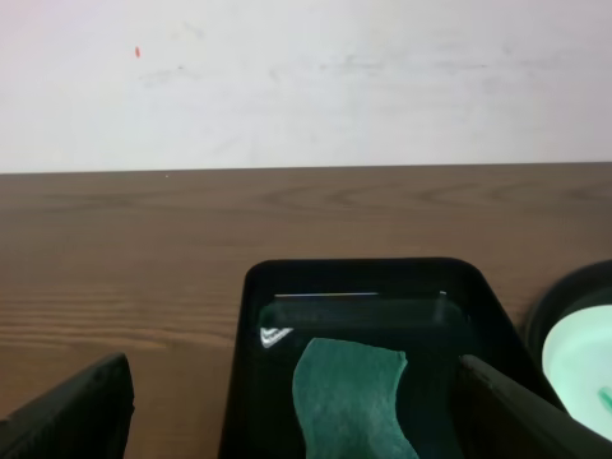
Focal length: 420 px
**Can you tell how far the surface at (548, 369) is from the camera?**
27.3 centimeters

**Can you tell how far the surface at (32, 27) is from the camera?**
51.3 centimeters

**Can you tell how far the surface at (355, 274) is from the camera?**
34.7 centimeters

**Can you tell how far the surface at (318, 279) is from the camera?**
34.9 centimeters

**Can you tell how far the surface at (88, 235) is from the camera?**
46.1 centimeters

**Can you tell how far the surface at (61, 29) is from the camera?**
51.5 centimeters

